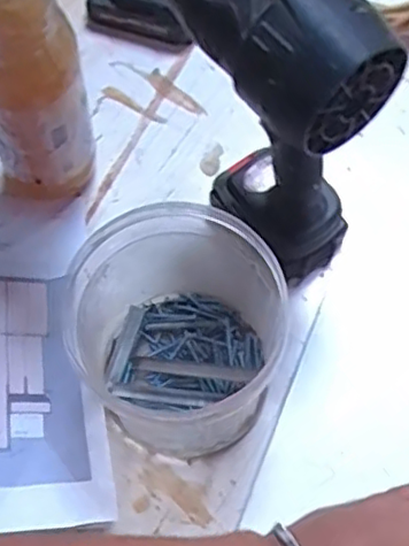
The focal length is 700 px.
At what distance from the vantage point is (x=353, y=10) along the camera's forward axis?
0.399 meters

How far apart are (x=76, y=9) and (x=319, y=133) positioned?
0.434m

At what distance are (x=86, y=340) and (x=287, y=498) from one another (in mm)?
199

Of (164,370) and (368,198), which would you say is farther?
(368,198)

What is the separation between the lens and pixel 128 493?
52.4 centimetres

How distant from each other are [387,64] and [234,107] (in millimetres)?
278

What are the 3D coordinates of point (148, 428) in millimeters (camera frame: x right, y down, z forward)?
(-44, 123, 549)

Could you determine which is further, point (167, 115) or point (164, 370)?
point (167, 115)

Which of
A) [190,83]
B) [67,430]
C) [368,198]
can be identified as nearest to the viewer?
[67,430]

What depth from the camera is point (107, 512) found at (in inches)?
19.38

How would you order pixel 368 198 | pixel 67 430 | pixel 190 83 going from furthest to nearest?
pixel 190 83, pixel 368 198, pixel 67 430

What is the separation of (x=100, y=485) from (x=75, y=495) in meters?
0.022

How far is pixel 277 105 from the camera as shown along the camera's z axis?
0.422 meters

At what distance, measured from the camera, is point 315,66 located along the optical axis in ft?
1.292

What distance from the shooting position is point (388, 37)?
1.316 ft

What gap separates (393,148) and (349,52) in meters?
0.298

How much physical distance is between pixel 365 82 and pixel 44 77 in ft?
0.721

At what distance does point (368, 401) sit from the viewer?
0.564 metres

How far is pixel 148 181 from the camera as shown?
65.5 centimetres

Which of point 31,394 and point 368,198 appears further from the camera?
point 368,198

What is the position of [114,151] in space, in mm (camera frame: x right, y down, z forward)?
(-86, -114, 668)

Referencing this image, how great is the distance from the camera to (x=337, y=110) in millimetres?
408

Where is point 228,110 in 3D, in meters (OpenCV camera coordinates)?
(0.022, -0.153, 0.680)
